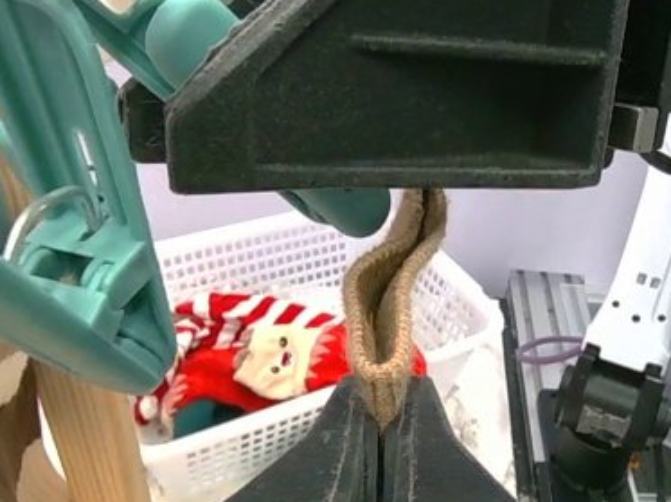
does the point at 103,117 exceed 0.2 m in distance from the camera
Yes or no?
No.
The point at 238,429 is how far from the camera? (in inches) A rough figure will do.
21 in from the camera.
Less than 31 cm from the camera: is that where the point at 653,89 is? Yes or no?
Yes.
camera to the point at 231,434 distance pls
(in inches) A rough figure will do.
Depth: 21 in.
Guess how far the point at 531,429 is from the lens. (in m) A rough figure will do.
Looks like 0.65 m.
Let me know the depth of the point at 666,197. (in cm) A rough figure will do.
I'd estimate 48 cm.
